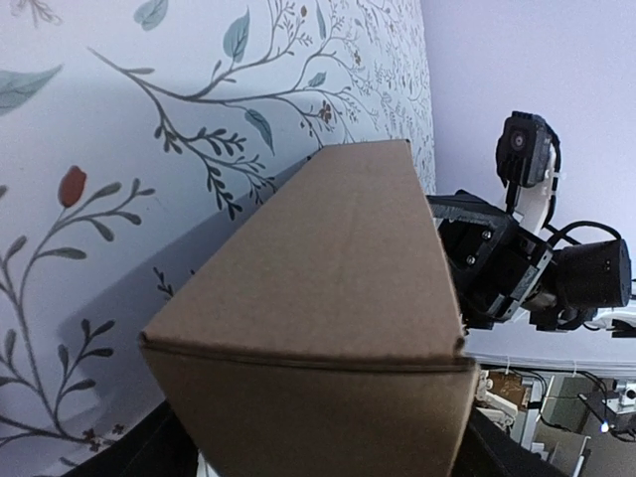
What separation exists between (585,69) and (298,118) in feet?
2.384

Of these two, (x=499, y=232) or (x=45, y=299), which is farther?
(x=499, y=232)

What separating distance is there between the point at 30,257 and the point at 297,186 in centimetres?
9.0

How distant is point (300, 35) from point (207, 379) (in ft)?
0.610

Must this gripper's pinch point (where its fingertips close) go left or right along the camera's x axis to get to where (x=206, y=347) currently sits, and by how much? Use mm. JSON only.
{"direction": "left", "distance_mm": 18}

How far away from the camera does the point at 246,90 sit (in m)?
0.138

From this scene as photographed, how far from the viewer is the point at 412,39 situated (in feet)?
1.568

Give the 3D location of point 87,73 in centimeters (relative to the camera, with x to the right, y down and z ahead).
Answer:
(-6.4, -4.5, 7.4)

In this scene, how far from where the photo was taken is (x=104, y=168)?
83 mm

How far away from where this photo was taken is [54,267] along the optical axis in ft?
0.231

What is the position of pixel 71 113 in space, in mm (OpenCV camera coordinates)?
(-66, -32, 72)

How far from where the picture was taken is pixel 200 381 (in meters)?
0.053

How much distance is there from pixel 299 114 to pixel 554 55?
701mm

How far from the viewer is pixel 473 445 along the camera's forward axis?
6.4 centimetres

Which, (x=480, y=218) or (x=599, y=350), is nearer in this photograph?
(x=480, y=218)

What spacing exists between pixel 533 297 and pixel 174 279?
11.06 inches

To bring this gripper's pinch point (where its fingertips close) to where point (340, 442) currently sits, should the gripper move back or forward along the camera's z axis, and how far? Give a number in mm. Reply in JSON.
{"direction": "back", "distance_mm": 38}

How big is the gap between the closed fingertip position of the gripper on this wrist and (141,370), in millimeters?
58

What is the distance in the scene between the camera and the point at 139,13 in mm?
85

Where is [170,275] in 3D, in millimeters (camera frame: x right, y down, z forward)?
(-49, 14, 107)

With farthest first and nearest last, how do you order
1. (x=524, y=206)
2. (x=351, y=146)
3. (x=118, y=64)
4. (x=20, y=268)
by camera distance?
1. (x=524, y=206)
2. (x=351, y=146)
3. (x=118, y=64)
4. (x=20, y=268)

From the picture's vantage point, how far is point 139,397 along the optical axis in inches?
3.67

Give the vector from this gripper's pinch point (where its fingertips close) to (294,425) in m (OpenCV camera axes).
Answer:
(-0.004, -0.018, -0.038)

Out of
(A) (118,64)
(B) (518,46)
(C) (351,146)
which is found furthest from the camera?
(B) (518,46)

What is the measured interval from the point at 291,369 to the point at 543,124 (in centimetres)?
24.5

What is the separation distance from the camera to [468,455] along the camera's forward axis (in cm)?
6.5

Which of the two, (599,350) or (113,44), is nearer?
(113,44)
